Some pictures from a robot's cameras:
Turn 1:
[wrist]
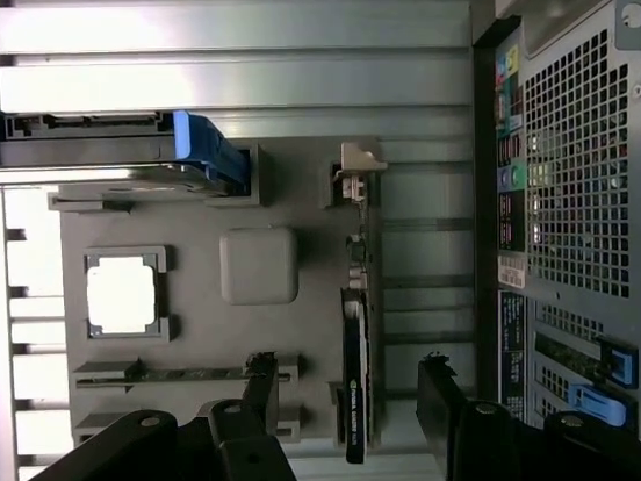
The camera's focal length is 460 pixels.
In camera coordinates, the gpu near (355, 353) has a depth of 9 inches.
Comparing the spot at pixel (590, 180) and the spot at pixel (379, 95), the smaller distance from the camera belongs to the spot at pixel (590, 180).
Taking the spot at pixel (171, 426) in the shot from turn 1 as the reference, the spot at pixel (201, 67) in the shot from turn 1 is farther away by 9 inches.
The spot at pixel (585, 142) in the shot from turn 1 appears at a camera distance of 8 inches.
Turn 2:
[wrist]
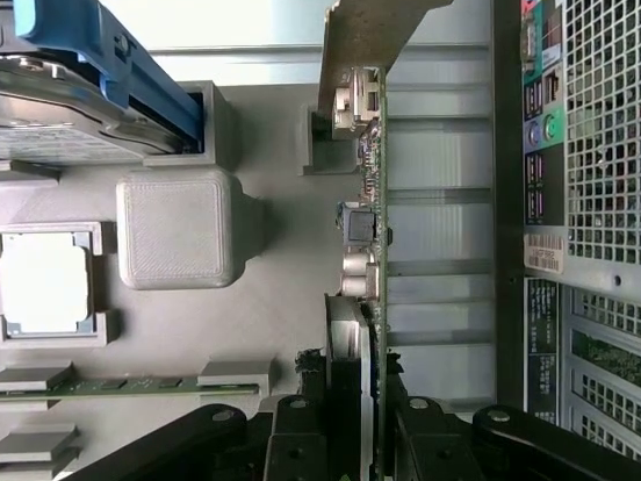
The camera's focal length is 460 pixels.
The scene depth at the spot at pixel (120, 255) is 4 inches.
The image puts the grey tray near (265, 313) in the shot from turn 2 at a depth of 10 inches.
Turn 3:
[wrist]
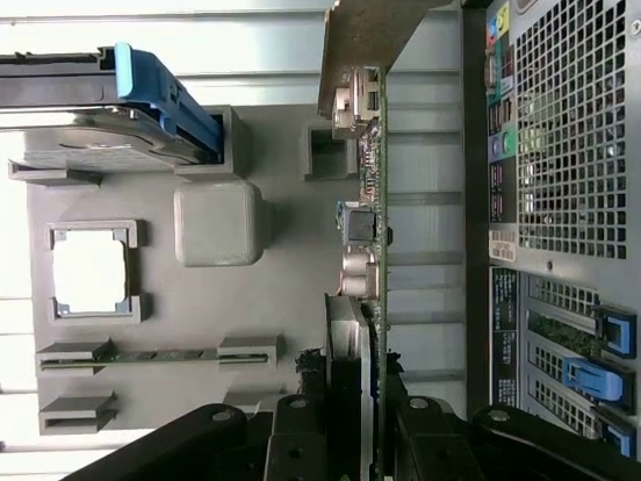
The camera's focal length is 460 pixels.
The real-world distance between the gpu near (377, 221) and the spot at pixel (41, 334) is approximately 10 inches.
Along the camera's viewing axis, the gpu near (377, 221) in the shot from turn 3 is 5 inches out.
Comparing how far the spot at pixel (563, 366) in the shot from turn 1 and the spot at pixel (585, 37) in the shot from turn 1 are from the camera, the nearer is the spot at pixel (585, 37) in the shot from turn 1.
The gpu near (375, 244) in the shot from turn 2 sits 5 inches from the camera.
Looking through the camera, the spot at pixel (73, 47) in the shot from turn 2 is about 4 inches away.
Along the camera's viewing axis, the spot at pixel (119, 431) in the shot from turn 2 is 10 inches out.
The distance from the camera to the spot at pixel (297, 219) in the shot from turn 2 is 10 inches.
